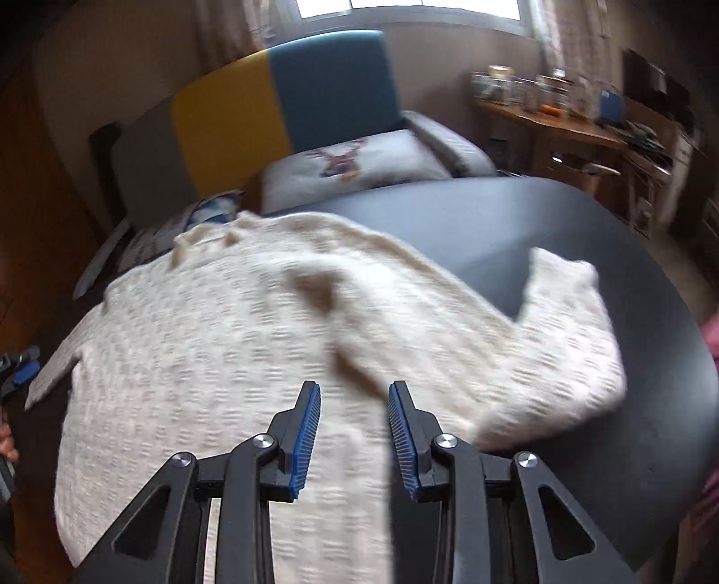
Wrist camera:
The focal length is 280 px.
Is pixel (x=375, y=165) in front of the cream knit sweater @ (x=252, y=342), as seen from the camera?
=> No
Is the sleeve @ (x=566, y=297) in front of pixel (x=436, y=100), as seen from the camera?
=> Yes
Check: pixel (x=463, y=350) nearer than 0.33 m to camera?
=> Yes
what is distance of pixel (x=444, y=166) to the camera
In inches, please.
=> 24.7 in
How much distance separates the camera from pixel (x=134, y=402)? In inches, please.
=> 8.3 in
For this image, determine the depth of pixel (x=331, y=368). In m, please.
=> 0.203 m
